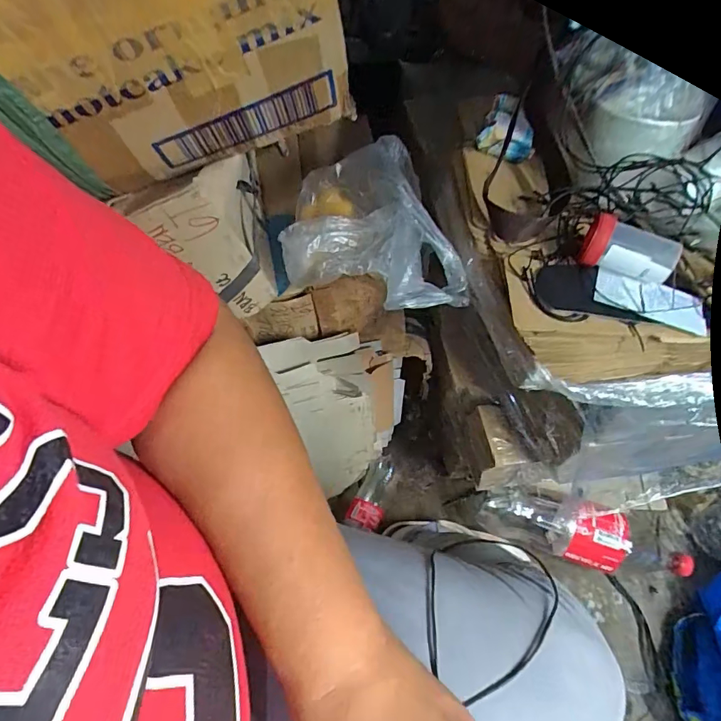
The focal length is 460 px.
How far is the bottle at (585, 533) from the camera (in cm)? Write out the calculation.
Endpoints: (475, 512), (693, 559)
Real size ≈ 33.4 cm
Size in pixels = √((693 − 475)² + (559 − 512)²) = 223 px
Depth = focal length × real size ÷ size in pixels = 460 × 33.4 ÷ 223 = 68.9 cm
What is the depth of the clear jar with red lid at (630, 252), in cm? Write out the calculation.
Endpoints: (585, 235), (675, 269)
Real size ≈ 8.1 cm
Size in pixels = √((675 − 585)² + (269 − 235)²) = 96 px
Depth = focal length × real size ÷ size in pixels = 460 × 8.1 ÷ 96 = 38.8 cm
